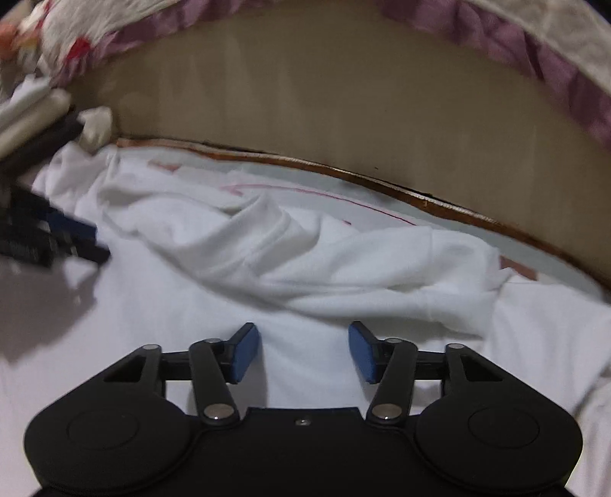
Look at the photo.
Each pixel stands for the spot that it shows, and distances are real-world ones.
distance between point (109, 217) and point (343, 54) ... 278 millimeters
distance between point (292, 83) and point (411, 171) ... 164 millimeters
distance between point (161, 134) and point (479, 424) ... 541 millimeters
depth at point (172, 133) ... 409 millimeters
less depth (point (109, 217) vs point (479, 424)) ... point (479, 424)
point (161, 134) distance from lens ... 422 millimeters
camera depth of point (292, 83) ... 271 millimeters
